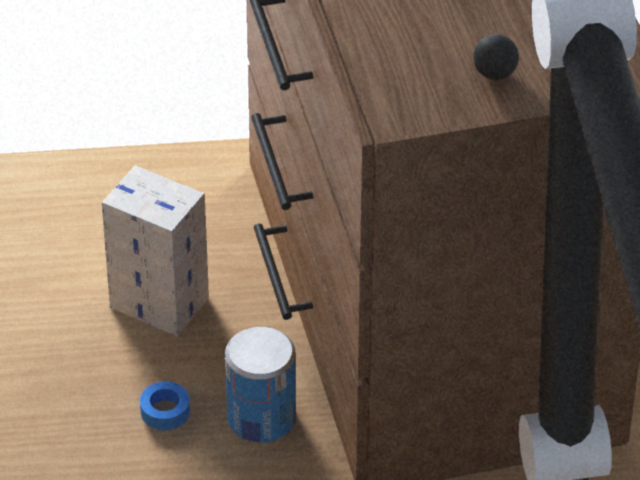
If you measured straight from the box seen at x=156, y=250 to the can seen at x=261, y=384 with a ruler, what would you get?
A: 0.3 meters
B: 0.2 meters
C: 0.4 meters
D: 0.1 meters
B
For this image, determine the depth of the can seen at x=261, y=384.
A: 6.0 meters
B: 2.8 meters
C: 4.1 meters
B
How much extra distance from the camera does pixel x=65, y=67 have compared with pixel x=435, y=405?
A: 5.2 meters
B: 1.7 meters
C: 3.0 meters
B
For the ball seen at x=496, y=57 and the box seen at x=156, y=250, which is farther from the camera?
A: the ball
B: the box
B
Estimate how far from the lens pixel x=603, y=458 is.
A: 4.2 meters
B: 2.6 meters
B
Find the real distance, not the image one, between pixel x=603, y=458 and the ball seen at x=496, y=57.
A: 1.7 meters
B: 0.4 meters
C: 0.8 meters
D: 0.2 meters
B
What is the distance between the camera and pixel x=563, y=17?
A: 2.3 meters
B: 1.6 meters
A
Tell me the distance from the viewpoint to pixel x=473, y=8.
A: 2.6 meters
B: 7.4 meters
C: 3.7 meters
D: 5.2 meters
A
